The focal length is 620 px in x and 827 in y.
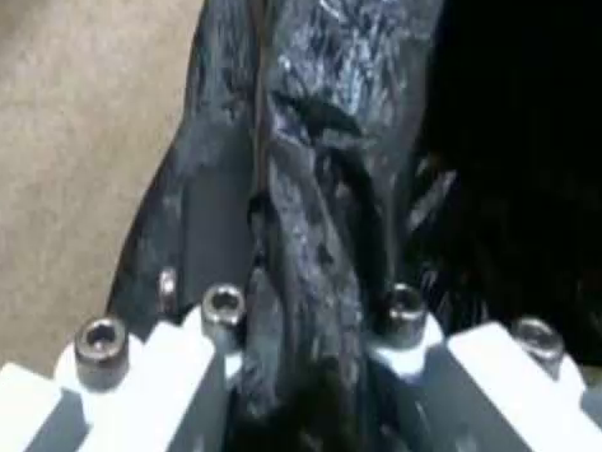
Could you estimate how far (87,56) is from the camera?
549 millimetres

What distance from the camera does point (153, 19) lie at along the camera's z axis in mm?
584

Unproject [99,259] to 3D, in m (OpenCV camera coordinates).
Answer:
(-0.156, 0.019, 0.468)

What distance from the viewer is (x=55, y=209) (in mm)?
477

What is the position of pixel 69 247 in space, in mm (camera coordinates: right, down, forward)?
(-180, 13, 466)

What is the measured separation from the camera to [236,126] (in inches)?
4.87

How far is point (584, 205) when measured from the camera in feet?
0.838

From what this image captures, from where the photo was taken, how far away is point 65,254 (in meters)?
0.463

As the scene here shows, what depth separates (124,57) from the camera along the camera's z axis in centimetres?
55.7

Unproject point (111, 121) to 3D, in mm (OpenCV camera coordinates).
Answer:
(-166, -68, 523)

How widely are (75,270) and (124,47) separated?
0.603 feet

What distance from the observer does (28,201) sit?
1.554 feet

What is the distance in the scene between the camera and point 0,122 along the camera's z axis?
49.8cm
